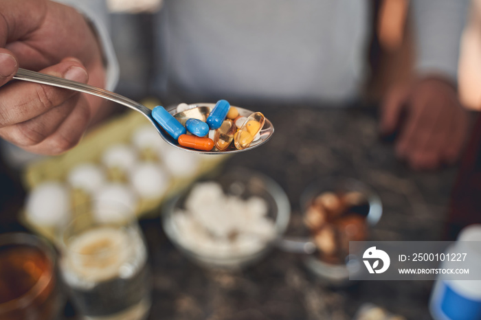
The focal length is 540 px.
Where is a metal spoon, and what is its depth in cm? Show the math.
Location: (143, 109)
Edge pixels: (17, 72), (266, 140)
Apparent size = sqrt((266 - 17)^2 + (140 - 72)^2) = 258 px
True size ≈ 16.3 cm
Depth = focal length * true size / apparent size = 540 * 16.3 / 258 = 34.1 cm
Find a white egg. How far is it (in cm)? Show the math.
Location: (114, 202)
Edge pixels: (92, 211), (135, 194)
Apparent size = sqrt((135 - 92)^2 + (211 - 194)^2) = 46 px
True size ≈ 4.5 cm
Depth = focal length * true size / apparent size = 540 * 4.5 / 46 = 52.8 cm
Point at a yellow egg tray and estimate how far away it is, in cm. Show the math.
Location: (95, 154)
Edge pixels: (23, 175), (225, 156)
Apparent size = sqrt((225 - 23)^2 + (175 - 156)^2) = 203 px
True size ≈ 21.2 cm
Depth = focal length * true size / apparent size = 540 * 21.2 / 203 = 56.4 cm
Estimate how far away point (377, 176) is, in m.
0.584
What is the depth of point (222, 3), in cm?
65.3
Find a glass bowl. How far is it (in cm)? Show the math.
Location: (231, 243)
Edge pixels: (171, 240), (288, 200)
Apparent size = sqrt((288 - 171)^2 + (240 - 200)^2) = 124 px
True size ≈ 11.7 cm
Depth = focal length * true size / apparent size = 540 * 11.7 / 124 = 51.0 cm
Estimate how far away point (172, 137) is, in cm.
36.0
